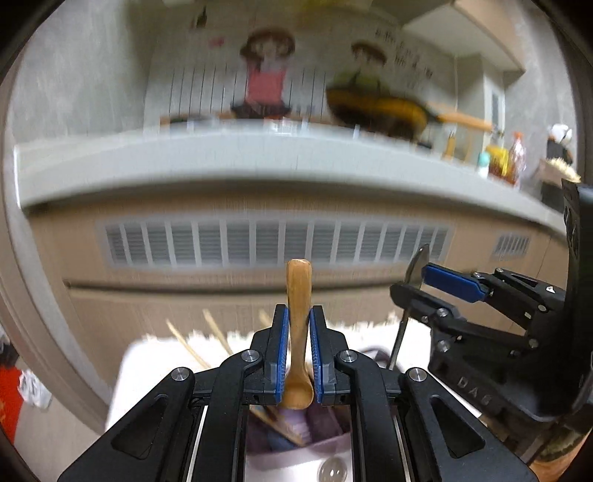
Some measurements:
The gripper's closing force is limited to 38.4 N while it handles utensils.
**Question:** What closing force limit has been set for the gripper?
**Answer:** The closing force limit is 38.4 N.

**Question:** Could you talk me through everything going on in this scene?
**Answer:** A black gripper with blue-lined jaws holds a wooden spoon upright in front of a container of other utensils on a white cloth. Behind it is a pale counter with a wood-toned front and vent grilles, with a pan and some bottles on top. Cartoon figures decorate the wall at the back, and part of another black mechanism with a blue pad shows on the right.

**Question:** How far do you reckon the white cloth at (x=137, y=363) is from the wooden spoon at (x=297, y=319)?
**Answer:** 0.341m

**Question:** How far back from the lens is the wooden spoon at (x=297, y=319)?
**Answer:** 0.112m

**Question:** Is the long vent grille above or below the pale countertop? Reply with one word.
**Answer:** Below

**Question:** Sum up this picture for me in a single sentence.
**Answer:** A black gripper with blue pads holds a wooden spoon in front of a kitchen counter, above a container of utensils on a white cloth.

